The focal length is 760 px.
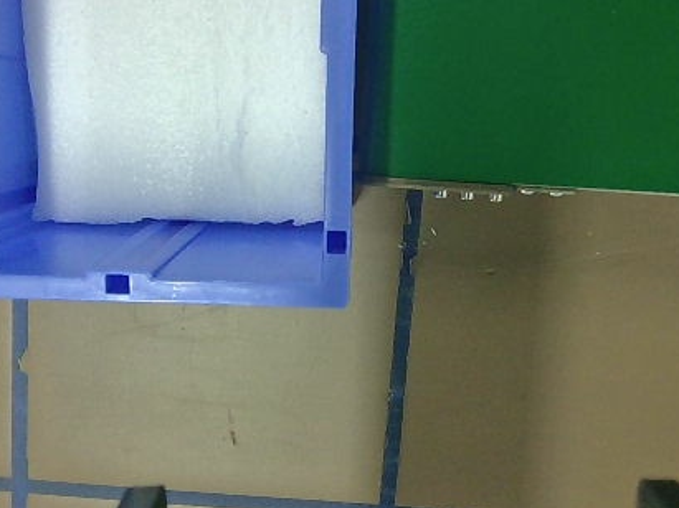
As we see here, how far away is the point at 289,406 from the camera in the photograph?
1.591 feet

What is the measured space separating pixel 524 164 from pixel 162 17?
0.20 m

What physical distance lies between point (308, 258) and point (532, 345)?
0.589 feet

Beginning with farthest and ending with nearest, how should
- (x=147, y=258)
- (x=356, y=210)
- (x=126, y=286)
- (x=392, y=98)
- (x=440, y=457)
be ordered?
(x=440, y=457) > (x=356, y=210) > (x=392, y=98) > (x=147, y=258) > (x=126, y=286)

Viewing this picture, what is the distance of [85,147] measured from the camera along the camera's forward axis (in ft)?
1.36

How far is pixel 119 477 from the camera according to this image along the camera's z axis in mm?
497

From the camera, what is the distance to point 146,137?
0.41 meters

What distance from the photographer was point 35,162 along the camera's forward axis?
43.0 cm

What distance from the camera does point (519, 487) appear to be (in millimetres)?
495

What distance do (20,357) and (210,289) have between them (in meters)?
0.21

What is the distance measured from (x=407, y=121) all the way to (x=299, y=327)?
0.500ft

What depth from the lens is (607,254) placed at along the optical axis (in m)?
0.46

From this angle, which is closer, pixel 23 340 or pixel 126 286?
pixel 126 286

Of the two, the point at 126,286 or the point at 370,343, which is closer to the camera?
the point at 126,286

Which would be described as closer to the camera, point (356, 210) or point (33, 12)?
point (33, 12)

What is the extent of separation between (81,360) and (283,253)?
0.18m

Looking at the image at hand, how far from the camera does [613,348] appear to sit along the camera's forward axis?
474 mm

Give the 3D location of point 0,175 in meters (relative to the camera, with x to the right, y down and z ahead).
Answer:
(-0.177, -0.041, 0.398)

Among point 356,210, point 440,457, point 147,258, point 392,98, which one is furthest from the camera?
point 440,457

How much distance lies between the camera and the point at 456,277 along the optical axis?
0.47m

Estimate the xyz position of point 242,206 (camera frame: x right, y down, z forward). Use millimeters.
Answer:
(-53, -26, 418)

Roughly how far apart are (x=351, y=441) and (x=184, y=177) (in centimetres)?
19.9

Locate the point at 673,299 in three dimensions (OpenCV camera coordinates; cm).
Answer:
(20.3, 2.8, 46.7)
